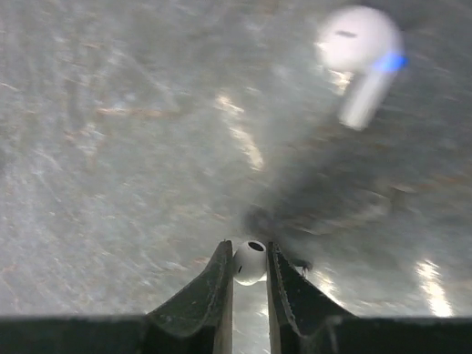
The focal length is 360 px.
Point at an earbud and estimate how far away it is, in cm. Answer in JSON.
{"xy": [359, 39], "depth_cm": 8.5}
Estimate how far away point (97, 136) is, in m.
0.171
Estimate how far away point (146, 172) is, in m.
0.167
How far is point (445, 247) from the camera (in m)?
0.114
